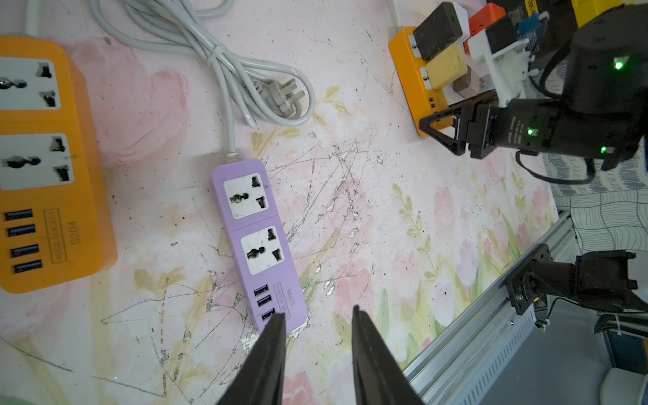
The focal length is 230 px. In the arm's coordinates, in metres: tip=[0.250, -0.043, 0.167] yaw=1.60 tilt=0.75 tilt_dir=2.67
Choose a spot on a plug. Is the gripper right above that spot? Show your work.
Plug: pixel (253, 224)
Going straight down, the gripper lands at: (263, 278)
Gap right in the picture ≈ -0.012 m
Gap up in the picture ≈ 0.047 m
Picture right, in the arm's axes = (cos(yaw), sin(yaw)) = (cos(1.60), sin(1.60)) = (-0.029, 1.000)
Picture up, in the arm's axes = (-sin(yaw), cos(yaw)) = (-1.000, -0.029)
Move = gap right · picture right + gap up · picture up = -0.012 · (-0.029, 1.000) + 0.047 · (-1.000, -0.029) = (-0.047, -0.013) m
Target = tip + move = (0.250, -0.043) + (-0.047, -0.013) = (0.203, -0.056) m
Length of the move = √((-0.047)² + (-0.013)²) = 0.049 m
Lined up (within 0.02 m)? 0.049 ≥ 0.02, so no
